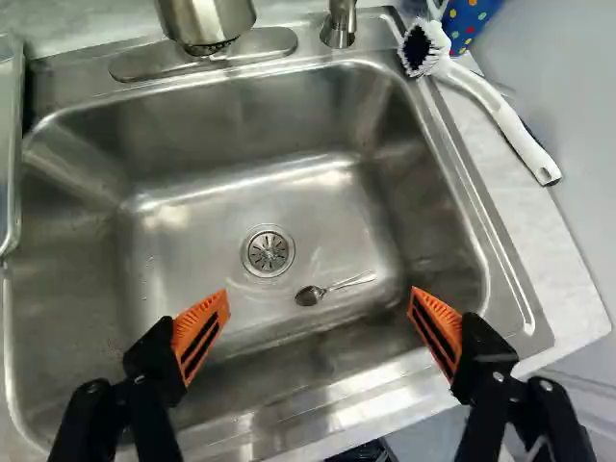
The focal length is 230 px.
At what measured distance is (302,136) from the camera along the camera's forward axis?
17.70 inches

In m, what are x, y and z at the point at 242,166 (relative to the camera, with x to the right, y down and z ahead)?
(-0.153, -0.151, 0.472)

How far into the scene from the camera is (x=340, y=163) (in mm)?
520

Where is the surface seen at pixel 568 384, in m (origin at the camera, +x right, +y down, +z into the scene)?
(0.414, 0.238, 0.361)

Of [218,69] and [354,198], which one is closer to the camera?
[218,69]

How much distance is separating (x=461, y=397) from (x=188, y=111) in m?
0.444

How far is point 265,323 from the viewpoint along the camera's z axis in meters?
0.436

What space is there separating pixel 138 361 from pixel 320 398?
7.66 inches

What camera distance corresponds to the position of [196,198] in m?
0.473

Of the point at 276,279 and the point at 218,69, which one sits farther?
the point at 276,279

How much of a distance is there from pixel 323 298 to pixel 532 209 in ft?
1.161

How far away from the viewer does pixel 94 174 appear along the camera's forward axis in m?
0.358

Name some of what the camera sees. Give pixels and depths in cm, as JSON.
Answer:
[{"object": "white brush", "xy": [500, 115], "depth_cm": 32.1}, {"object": "sink", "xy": [318, 206], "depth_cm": 49.9}, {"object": "small spoon", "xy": [310, 296], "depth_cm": 45.4}]

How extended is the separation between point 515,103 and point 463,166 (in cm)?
17.1

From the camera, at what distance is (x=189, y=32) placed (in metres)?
0.118

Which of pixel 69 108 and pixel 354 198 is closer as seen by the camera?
pixel 69 108

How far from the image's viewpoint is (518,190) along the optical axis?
0.315 metres

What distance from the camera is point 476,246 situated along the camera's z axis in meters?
0.296
